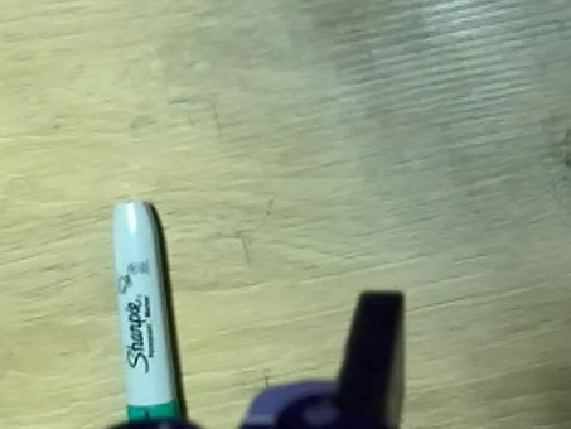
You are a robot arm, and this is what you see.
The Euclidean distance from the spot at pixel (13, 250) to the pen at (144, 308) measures 7.4 centimeters.
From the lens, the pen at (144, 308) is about 41.1 centimeters away.
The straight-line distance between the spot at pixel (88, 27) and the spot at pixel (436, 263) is 18.2 centimeters.
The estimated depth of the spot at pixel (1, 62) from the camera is 44.0 centimeters.
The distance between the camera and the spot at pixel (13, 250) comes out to 44.6 centimeters.
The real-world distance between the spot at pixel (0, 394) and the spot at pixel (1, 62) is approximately 15.0 centimeters.
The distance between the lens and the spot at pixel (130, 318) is 41.3 centimeters.
